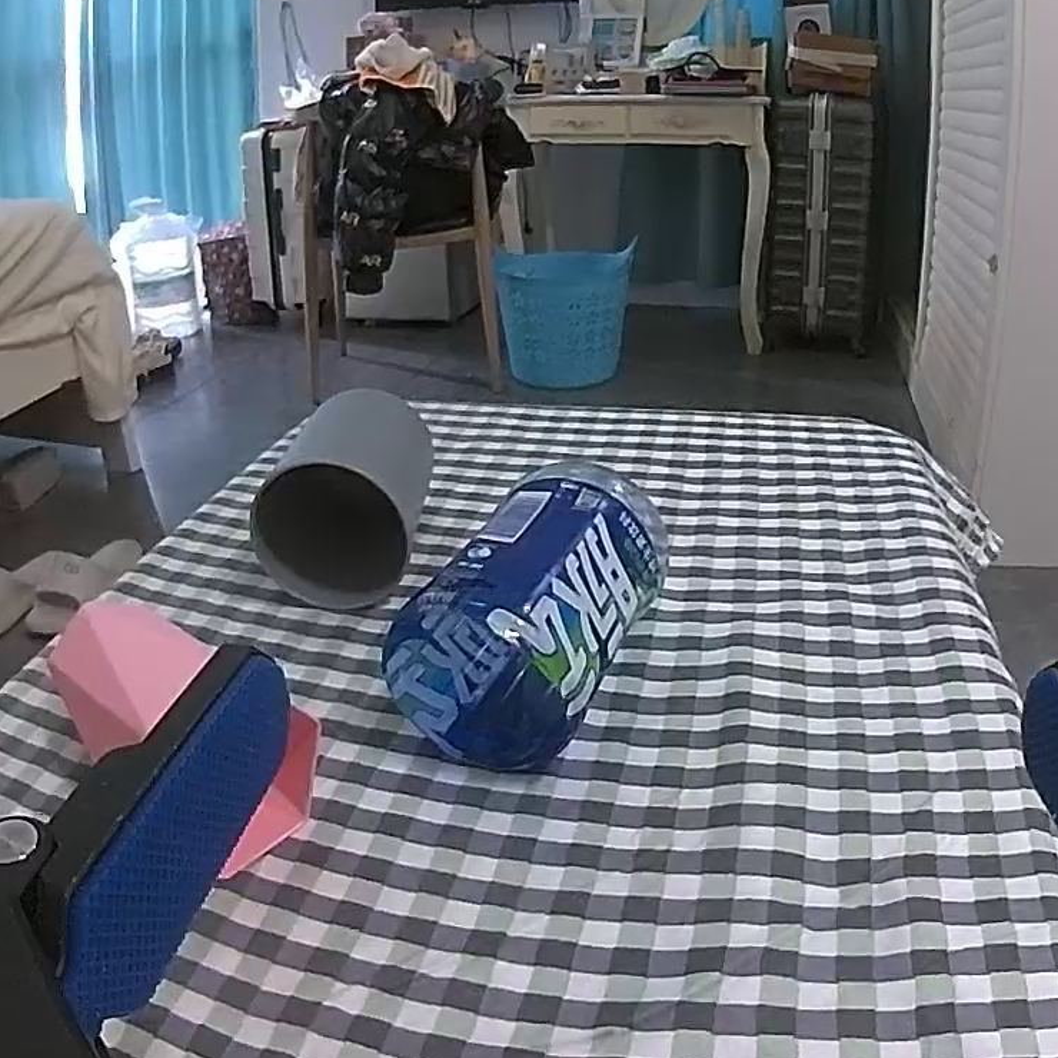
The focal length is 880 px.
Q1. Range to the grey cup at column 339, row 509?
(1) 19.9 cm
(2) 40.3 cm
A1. 2

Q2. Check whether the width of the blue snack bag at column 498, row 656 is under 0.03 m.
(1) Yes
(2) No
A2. 2

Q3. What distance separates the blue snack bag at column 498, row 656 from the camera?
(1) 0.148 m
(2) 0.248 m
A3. 2

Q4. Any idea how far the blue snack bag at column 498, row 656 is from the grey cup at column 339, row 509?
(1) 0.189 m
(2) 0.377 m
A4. 1

